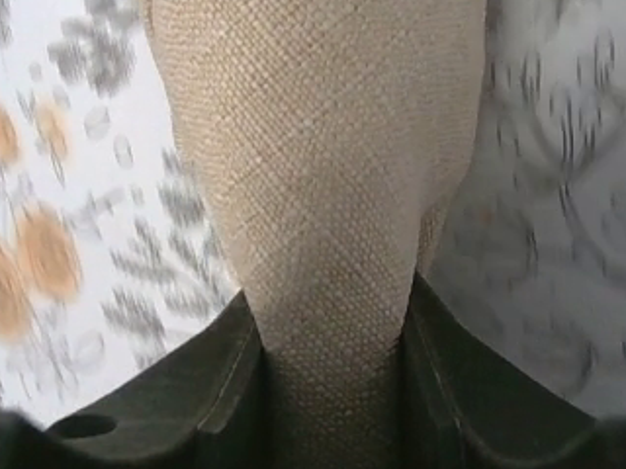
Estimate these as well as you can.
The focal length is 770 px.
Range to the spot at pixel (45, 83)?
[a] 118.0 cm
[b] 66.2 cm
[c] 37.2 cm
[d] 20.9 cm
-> [d] 20.9 cm
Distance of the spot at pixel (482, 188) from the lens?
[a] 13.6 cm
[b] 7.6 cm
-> [a] 13.6 cm
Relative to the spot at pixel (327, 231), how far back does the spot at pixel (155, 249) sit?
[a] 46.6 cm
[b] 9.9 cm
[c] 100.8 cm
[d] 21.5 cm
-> [b] 9.9 cm
